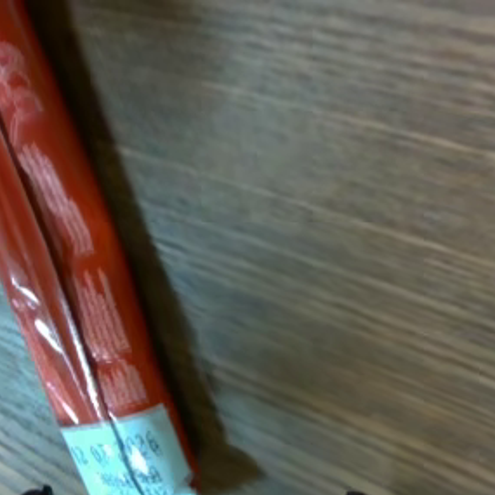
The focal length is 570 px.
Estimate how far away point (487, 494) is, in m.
0.10
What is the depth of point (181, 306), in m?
0.11
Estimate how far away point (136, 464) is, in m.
0.11
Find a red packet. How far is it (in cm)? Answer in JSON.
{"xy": [21, 164], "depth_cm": 10.4}
